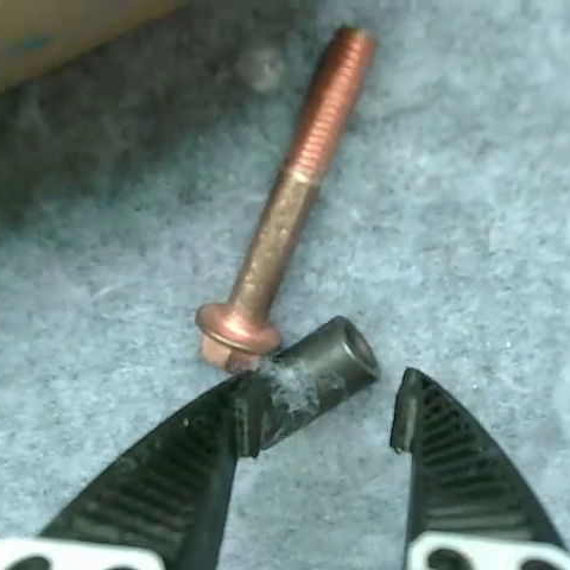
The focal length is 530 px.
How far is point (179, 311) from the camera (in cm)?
12.8
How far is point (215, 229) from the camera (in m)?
0.121
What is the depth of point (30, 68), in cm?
10.0
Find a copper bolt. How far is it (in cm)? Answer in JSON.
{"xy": [238, 331], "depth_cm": 11.6}
